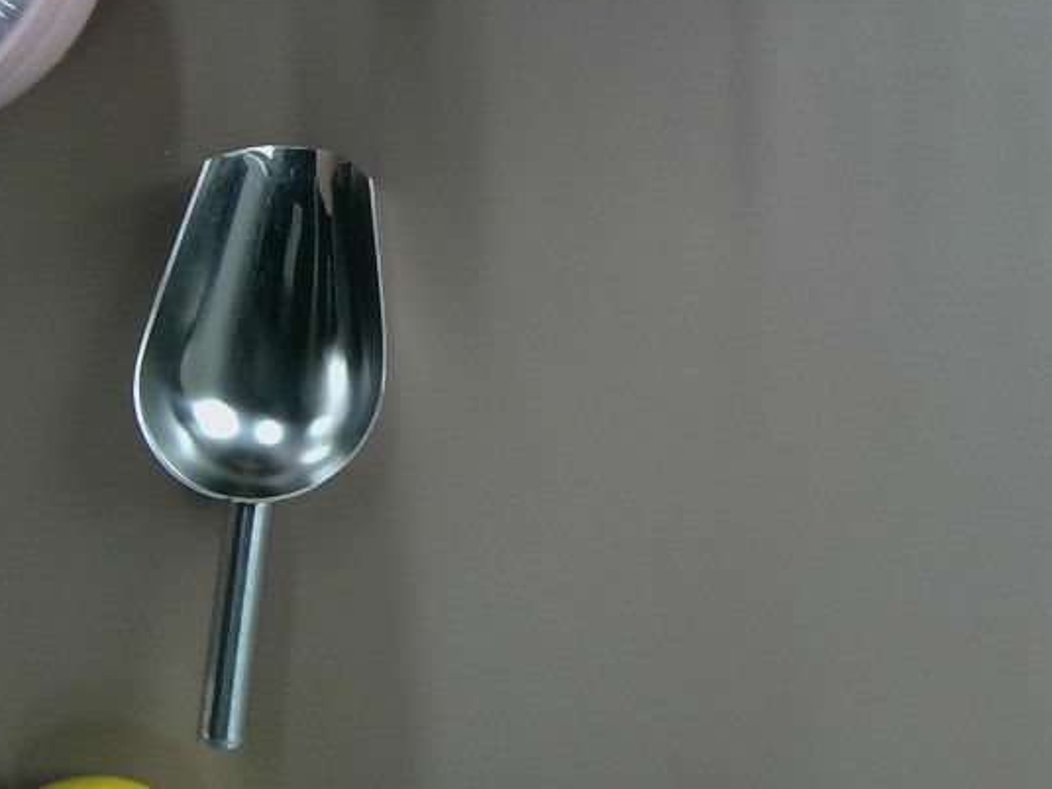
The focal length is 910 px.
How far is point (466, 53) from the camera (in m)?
0.389
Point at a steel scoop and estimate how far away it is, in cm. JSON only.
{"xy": [260, 368], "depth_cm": 36.6}
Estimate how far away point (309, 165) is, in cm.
38.0
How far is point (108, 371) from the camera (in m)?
0.395
